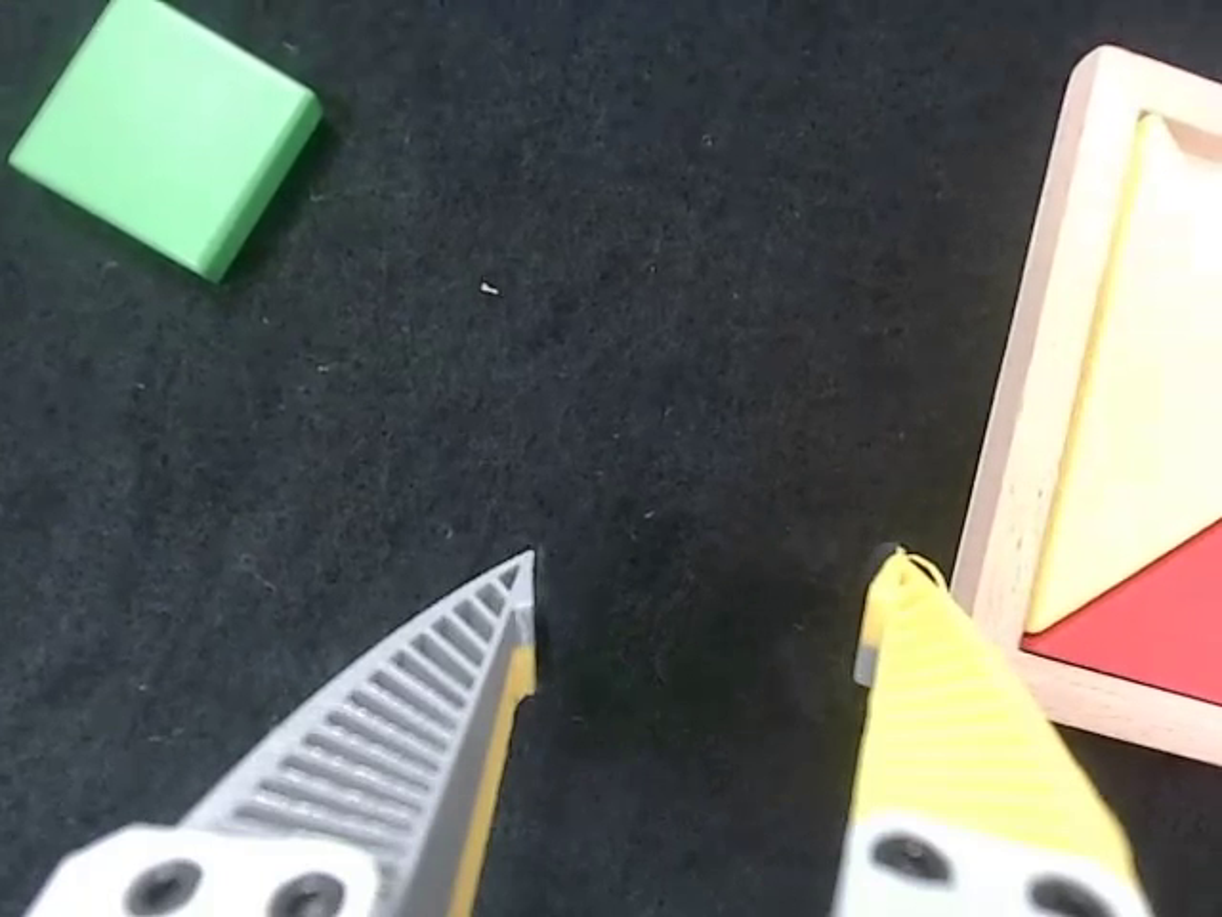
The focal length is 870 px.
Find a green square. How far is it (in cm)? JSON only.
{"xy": [170, 130], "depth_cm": 14.3}
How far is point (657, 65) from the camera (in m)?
0.159
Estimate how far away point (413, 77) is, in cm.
15.5
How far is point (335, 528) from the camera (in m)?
0.148
